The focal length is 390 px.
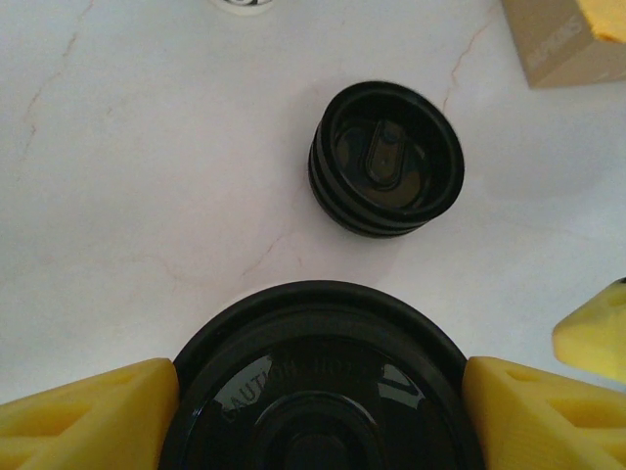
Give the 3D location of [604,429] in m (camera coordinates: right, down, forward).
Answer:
(0.047, 0.031, 0.061)

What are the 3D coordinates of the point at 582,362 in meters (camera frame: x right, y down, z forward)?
(0.106, 0.051, 0.150)

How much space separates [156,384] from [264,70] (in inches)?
8.98

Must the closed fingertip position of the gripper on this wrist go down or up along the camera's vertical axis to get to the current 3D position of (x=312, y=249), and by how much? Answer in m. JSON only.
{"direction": "up", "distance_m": 0.025}

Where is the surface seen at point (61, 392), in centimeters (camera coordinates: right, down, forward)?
(-5.0, 3.1, 7.5)

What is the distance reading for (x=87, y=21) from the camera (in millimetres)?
242

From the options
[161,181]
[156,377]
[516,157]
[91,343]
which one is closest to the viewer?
[156,377]

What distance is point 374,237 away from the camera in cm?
23.4

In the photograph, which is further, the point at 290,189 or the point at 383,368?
the point at 290,189

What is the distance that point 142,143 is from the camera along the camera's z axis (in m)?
0.235

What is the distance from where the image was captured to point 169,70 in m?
0.247

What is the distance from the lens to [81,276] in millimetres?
215

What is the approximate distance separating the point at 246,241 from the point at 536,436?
192mm

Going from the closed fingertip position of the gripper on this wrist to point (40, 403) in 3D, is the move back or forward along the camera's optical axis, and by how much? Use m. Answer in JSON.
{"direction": "back", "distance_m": 0.023}

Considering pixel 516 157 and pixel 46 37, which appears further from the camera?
pixel 516 157

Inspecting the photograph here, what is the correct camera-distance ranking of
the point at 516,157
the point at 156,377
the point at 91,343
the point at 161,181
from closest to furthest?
the point at 156,377 < the point at 91,343 < the point at 161,181 < the point at 516,157

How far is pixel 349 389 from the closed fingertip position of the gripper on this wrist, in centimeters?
0.8

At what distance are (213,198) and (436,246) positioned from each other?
0.151 metres

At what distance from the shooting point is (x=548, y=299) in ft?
0.898

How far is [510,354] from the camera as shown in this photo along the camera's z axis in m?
0.260

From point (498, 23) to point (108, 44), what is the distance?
0.971 feet

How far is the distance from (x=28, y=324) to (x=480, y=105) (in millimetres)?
330

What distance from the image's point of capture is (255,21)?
0.875 feet

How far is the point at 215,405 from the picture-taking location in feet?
0.295

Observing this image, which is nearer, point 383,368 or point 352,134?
point 383,368

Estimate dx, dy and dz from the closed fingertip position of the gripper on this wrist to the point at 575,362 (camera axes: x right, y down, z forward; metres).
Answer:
(0.102, 0.016, 0.057)

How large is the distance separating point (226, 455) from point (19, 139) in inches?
8.95
